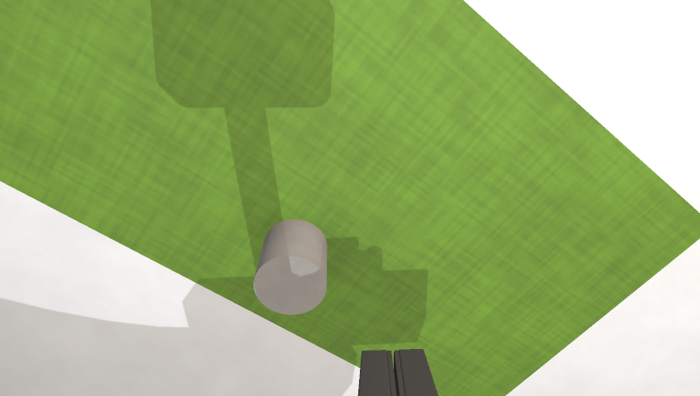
Is 20 centimetres more than the distance from the fingertips to the cylinder @ [292, 268]? (Y/N)
Y
Where is the spot at [71, 176] left-right relative to the gripper fingers, and how far? Answer in centimeters. Round it. Spell it out.
sixteen centimetres left
whats the distance gripper tips -> the spot at [137, 350]
Answer in centimeters. Round it. Spell it out.
twenty-three centimetres
From the tips of the fingers, how far is it to the spot at [514, 384]? Answer in centimeters. Round it. Spell it out.
twenty-three centimetres
How much more must the gripper move forward for its fingers to be level with the spot at [71, 176]? Answer in centimeters. Round it. Spell it out.
twelve centimetres
